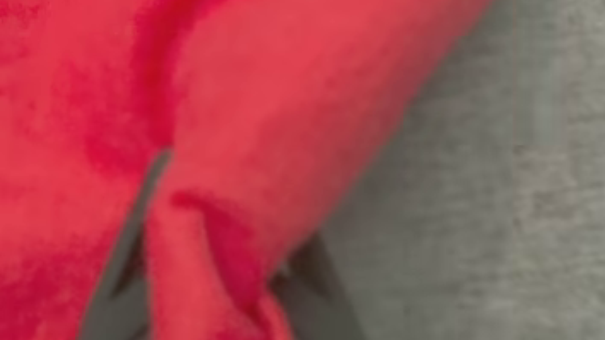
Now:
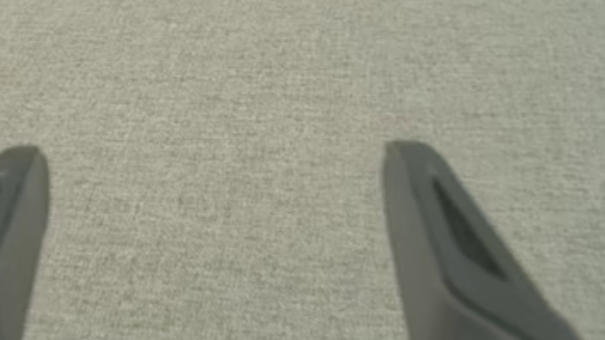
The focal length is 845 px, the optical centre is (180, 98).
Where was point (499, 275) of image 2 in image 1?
on the gripper
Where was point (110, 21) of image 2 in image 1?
out of view
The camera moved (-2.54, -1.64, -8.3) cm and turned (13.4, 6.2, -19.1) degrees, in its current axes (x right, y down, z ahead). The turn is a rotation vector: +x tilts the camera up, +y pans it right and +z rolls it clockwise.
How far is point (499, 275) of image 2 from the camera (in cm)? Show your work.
Match in image 1: it moves with the camera, so can't triangulate
Estimated depth: about 8.5 cm
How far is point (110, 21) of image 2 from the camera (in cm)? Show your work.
Match in image 1: out of view, so can't triangulate
Estimated depth: about 33.7 cm
